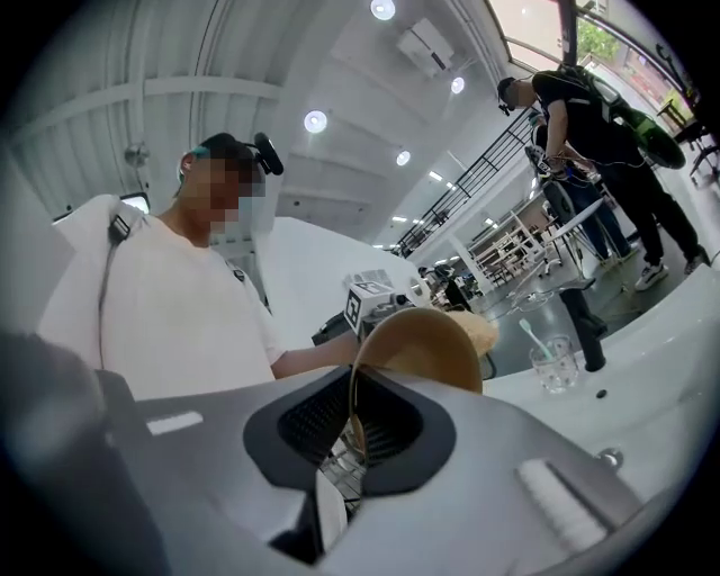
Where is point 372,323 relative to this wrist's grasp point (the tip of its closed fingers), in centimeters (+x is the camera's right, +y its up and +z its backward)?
(3.1, -0.5, -13.0)

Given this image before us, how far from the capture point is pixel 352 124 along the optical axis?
4.118 m

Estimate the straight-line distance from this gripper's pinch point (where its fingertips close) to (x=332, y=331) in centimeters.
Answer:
138.4

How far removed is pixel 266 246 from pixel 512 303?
12.407ft

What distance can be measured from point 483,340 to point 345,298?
2.916 meters

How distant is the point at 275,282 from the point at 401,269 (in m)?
3.360

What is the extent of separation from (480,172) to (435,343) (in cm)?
692.4

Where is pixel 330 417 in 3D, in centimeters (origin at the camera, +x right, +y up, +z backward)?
(-1.5, -8.1, -8.5)

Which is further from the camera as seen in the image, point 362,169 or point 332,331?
point 362,169

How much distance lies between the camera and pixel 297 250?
9.844ft

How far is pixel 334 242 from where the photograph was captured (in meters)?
3.655

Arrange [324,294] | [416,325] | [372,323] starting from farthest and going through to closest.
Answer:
[324,294] > [372,323] > [416,325]

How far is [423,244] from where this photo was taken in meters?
6.191

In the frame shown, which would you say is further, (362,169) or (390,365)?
(362,169)

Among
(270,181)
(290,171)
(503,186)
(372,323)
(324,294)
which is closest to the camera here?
(372,323)

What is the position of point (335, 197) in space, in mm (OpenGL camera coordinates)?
(-812, 3371, -6311)

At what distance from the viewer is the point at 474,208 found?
4.439 metres

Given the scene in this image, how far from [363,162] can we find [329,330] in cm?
623.6

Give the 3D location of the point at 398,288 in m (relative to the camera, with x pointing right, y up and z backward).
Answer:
(0.975, -0.142, -3.832)

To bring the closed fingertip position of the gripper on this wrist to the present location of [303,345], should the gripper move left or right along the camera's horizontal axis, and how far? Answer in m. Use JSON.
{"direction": "left", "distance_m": 0.518}

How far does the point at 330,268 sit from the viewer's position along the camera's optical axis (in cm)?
319.9

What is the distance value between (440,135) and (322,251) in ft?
20.705

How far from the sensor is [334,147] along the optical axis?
4652 millimetres

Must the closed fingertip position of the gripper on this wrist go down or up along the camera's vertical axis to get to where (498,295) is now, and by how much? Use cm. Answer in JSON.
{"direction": "down", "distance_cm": 25.7}

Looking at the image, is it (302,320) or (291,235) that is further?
(291,235)

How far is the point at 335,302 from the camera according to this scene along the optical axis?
288.6 cm

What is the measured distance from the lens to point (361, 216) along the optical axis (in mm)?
7626
